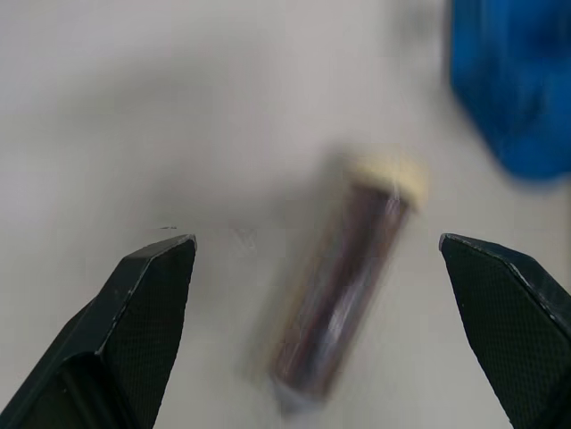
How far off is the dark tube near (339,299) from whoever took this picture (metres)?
Looks like 0.143 metres.
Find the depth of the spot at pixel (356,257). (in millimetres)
143 millimetres from the camera.
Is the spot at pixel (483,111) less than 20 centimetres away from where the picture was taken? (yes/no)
yes
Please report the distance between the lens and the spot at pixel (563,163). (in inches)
Somewhere near 5.8 inches.
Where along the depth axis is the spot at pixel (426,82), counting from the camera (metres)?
The spot at pixel (426,82) sits about 0.173 metres away.
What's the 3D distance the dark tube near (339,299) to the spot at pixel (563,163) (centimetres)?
Roughly 11.2 centimetres in a straight line.
